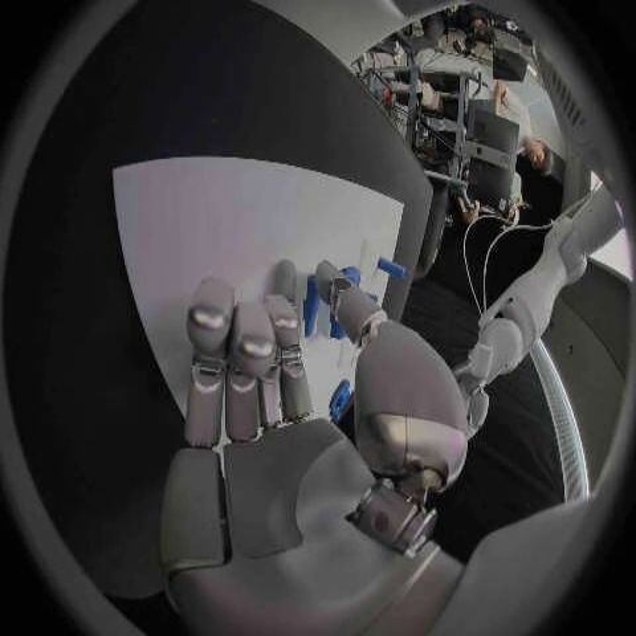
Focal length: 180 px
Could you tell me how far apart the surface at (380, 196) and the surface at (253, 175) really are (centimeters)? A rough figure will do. Just about 19 centimeters.
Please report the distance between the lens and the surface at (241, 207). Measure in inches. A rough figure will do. About 4 inches from the camera.
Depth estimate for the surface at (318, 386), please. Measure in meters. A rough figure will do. Estimated at 0.27 meters.
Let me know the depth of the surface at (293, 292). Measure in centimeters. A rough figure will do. I'd estimate 15 centimeters.
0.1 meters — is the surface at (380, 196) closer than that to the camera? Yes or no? No
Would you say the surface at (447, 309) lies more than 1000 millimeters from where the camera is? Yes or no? Yes
